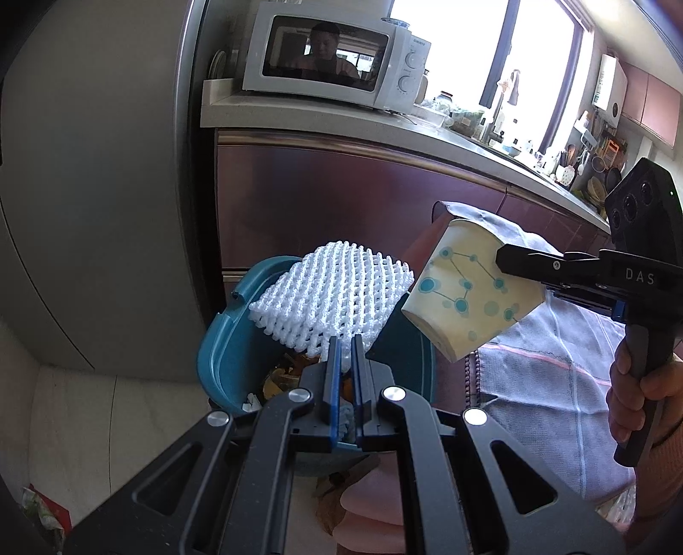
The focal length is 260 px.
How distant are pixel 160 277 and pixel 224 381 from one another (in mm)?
360

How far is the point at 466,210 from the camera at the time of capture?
1.264ft

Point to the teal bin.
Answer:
(222, 354)

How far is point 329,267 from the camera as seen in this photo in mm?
179

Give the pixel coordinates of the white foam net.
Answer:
[332,299]

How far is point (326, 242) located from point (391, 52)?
50.7cm

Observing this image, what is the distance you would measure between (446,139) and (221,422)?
0.63 metres

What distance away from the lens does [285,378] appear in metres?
0.33

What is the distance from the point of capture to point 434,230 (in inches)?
16.29

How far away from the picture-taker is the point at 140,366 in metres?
0.59

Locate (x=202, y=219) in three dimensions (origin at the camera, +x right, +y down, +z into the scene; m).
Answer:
(-0.305, -0.122, 0.496)

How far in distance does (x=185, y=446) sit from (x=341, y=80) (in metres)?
0.70

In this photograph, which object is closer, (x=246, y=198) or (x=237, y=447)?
(x=237, y=447)

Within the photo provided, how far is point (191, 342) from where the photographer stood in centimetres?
57.6

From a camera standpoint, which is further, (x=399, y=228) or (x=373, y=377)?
(x=399, y=228)

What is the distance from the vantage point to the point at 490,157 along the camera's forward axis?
54.9cm

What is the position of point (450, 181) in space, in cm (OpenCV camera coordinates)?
(24.7, -22.3, 55.3)

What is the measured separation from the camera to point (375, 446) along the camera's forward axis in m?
0.07

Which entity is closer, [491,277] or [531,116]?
[491,277]
